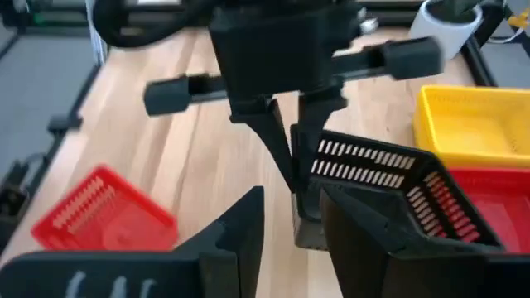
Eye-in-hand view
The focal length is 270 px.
### Is the closest approach of the TCP's axis to the black basket near (358, 161) within 50 mm?
No.

### In the left-right direction, how far is the red basket near (105, 218) from the fingers? Roughly is fine.
Left 240 mm.

### How far does the hand need to go straight ahead to be even with the red basket near (105, 218)? Roughly is fine.
Approx. 227 mm.

### If the gripper moves 300 mm in the direction it points, is it still short of the black basket near (358, 161), or not?
No.

### how far forward along the tool axis is the yellow basket near (472, 120) relative to the finger tips
Roughly is fine.
Approx. 311 mm.

